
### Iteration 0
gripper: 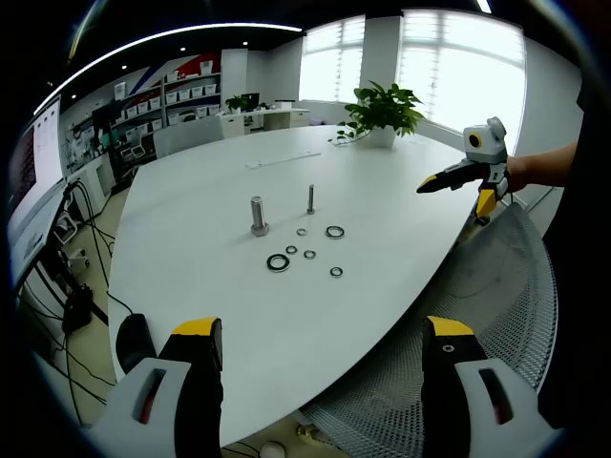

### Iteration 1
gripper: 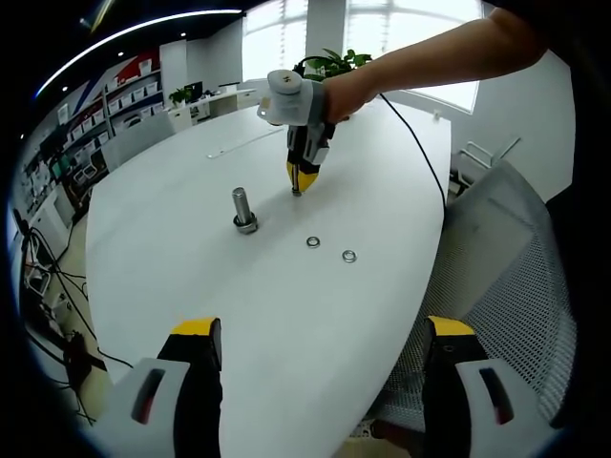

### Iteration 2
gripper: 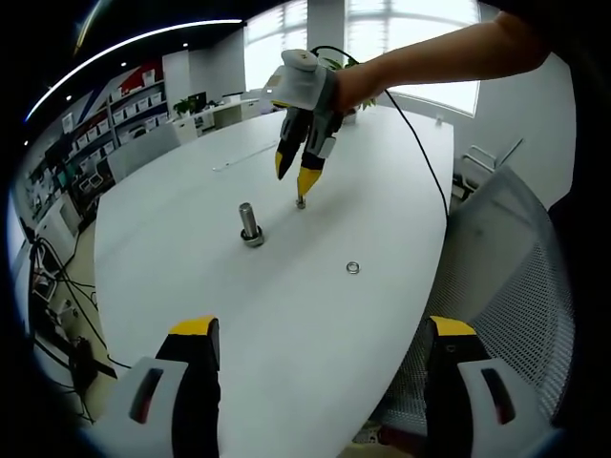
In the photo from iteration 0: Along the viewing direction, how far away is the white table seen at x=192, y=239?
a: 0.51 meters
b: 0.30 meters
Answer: b
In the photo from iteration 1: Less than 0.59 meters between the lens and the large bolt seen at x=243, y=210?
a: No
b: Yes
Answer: b
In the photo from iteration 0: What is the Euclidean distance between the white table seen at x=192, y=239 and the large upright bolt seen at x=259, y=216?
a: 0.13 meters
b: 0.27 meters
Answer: a
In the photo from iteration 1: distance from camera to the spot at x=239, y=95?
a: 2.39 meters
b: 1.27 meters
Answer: a
